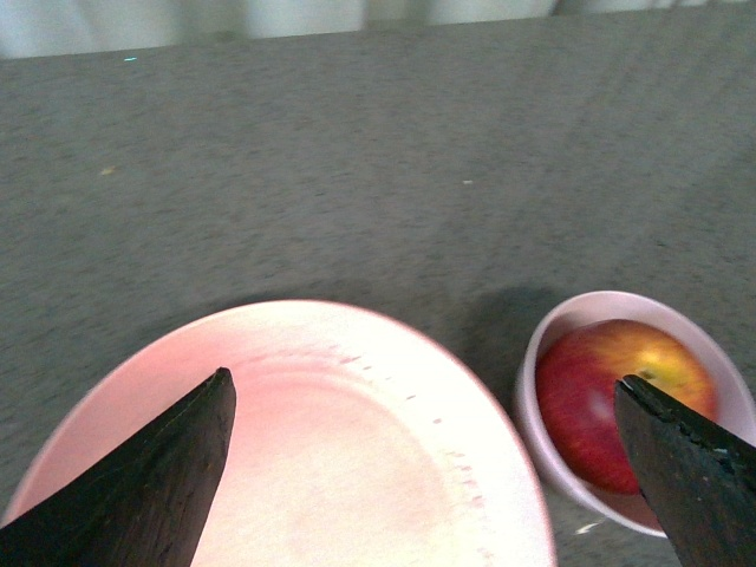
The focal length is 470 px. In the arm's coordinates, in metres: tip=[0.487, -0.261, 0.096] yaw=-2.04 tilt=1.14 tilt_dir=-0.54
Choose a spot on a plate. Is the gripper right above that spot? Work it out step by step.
Plate: pixel (373, 455)
Where the gripper would land: (338, 514)
Error right in the image ≈ 0.015 m
Error up in the image ≈ 0.028 m
Image right, in the arm's axes = (cos(yaw), sin(yaw)) = (cos(-2.04), sin(-2.04)) = (-0.452, -0.892)
Image up, in the arm's axes = (-sin(yaw), cos(yaw)) = (0.892, -0.452)
Move = error right · image right + error up · image up = 0.015 · (-0.452, -0.892) + 0.028 · (0.892, -0.452) = (0.018, -0.026) m
New position = tip + move = (0.487, -0.261) + (0.018, -0.026) = (0.505, -0.287) m
Length of the move = √(0.018² + (-0.026)²) = 0.032 m
Lined up (within 0.02 m)? 0.032 ≥ 0.02, so no
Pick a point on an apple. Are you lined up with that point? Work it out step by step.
Apple: pixel (579, 371)
Where the gripper would land: (338, 514)
Error right in the image ≈ 0.103 m
Error up in the image ≈ 0.057 m
Image right, in the arm's axes = (cos(yaw), sin(yaw)) = (cos(-2.04), sin(-2.04)) = (-0.452, -0.892)
Image up, in the arm's axes = (-sin(yaw), cos(yaw)) = (0.892, -0.452)
Move = error right · image right + error up · image up = 0.103 · (-0.452, -0.892) + 0.057 · (0.892, -0.452) = (0.004, -0.118) m
New position = tip + move = (0.487, -0.261) + (0.004, -0.118) = (0.491, -0.379) m
Length of the move = √(0.004² + (-0.118)²) = 0.118 m
Lined up (within 0.02 m)? 0.118 ≥ 0.02, so no
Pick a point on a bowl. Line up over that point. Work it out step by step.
Bowl: pixel (597, 306)
Where the gripper would land: (338, 514)
Error right in the image ≈ 0.128 m
Error up in the image ≈ 0.101 m
Image right, in the arm's axes = (cos(yaw), sin(yaw)) = (cos(-2.04), sin(-2.04)) = (-0.452, -0.892)
Image up, in the arm's axes = (-sin(yaw), cos(yaw)) = (0.892, -0.452)
Move = error right · image right + error up · image up = 0.128 · (-0.452, -0.892) + 0.101 · (0.892, -0.452) = (0.032, -0.160) m
New position = tip + move = (0.487, -0.261) + (0.032, -0.160) = (0.519, -0.421) m
Length of the move = √(0.032² + (-0.160)²) = 0.163 m
Lined up already (within 0.02 m)? 0.163 ≥ 0.02, so no
